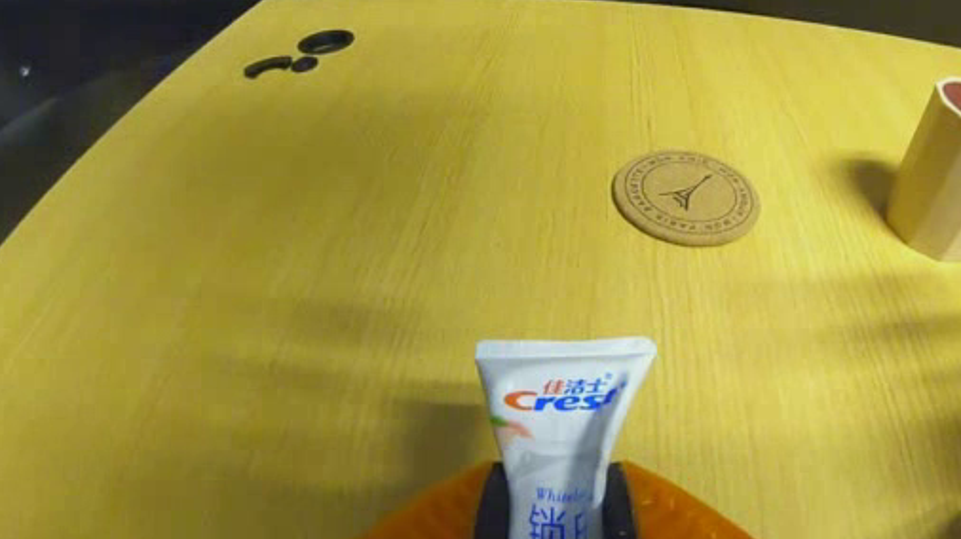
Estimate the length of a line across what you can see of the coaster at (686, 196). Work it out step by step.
Physical span ≈ 9.0 cm
Edges: (616, 178), (755, 218)
Span in the image = √((755 − 616)² + (218 − 178)²) = 145 px
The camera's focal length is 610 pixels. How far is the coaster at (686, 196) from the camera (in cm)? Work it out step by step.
Depth = focal length × physical span ÷ span in the image = 610 × 9.0 ÷ 145 = 37.9 cm
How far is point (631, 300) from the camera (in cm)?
30.1
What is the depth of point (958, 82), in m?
0.33
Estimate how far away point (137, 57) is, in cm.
54.6
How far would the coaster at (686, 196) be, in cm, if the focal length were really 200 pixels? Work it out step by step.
Depth = focal length × physical span ÷ span in the image = 200 × 9.0 ÷ 145 = 12.4 cm
